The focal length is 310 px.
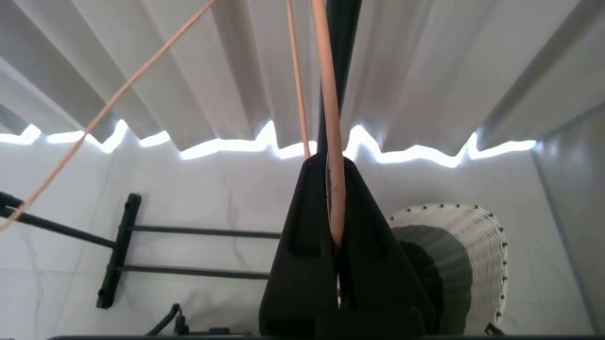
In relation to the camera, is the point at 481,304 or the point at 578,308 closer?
the point at 481,304

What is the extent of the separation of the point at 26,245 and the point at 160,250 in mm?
507

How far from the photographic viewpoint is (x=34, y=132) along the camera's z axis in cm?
128.2

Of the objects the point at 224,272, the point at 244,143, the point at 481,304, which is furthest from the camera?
the point at 244,143

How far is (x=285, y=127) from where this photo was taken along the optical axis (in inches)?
43.65

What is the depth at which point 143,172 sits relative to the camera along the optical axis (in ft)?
4.011

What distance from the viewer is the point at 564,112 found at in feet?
3.302

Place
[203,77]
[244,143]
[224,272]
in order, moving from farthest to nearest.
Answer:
[244,143], [224,272], [203,77]

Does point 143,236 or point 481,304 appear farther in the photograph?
point 143,236

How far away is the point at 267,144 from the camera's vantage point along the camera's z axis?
123.9 cm

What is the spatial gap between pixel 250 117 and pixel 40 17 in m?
0.618

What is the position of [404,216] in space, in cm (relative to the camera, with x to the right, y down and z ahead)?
(23.5, 10.6, 69.2)

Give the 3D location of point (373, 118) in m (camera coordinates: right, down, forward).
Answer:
(0.263, -0.185, 1.093)

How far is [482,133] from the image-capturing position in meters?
1.146

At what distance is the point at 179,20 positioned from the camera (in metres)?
0.726

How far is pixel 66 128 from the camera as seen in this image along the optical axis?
1236 mm

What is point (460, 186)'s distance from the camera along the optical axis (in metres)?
1.171

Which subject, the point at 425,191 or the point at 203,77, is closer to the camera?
the point at 203,77

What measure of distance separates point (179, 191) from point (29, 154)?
67.9 centimetres

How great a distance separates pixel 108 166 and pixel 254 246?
0.697 m

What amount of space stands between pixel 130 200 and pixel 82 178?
0.839 ft

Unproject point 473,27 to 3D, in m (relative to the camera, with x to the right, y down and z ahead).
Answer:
(0.402, -0.331, 0.701)

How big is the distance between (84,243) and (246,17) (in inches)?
39.52
